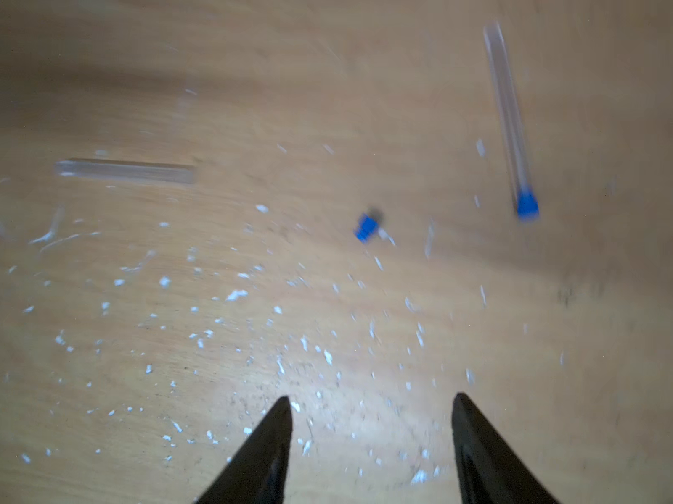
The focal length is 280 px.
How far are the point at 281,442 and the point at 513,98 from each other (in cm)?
28.4

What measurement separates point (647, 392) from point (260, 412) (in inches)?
12.38

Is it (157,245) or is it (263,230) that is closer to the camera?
(263,230)

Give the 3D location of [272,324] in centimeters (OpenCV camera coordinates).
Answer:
(-5.6, 6.1, 26.5)

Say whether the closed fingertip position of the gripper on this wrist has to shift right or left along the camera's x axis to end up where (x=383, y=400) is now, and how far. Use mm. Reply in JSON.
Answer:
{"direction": "right", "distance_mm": 30}

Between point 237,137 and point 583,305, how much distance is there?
0.34 metres

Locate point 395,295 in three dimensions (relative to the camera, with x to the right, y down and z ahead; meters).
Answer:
(0.052, 0.035, 0.241)

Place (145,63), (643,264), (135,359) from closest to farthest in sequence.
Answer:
1. (643,264)
2. (135,359)
3. (145,63)

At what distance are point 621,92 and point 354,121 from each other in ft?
0.74

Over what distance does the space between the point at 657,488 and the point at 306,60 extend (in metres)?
0.44

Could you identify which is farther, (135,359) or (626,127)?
(135,359)

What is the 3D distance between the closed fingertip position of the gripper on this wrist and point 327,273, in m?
0.17

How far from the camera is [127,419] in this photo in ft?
0.96

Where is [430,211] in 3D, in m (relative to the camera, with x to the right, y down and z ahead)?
(0.083, -0.033, 0.239)

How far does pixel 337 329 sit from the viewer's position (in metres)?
0.25

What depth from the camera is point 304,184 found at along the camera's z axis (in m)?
0.27

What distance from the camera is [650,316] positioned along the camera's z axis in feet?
0.64

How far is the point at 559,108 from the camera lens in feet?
0.72

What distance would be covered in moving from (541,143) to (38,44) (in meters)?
0.54

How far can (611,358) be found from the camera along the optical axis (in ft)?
0.65

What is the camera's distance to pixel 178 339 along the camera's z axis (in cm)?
28.6

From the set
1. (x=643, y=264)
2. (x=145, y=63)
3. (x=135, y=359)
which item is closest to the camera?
(x=643, y=264)

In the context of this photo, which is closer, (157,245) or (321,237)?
(321,237)

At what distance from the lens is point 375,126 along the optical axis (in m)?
0.26

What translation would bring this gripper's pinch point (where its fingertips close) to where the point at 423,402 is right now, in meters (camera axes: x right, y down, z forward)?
(0.062, 0.067, 0.135)

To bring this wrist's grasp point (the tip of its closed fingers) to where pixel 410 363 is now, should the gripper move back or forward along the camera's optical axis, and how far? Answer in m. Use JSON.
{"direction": "forward", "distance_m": 0.139}

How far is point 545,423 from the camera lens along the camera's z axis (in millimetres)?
207
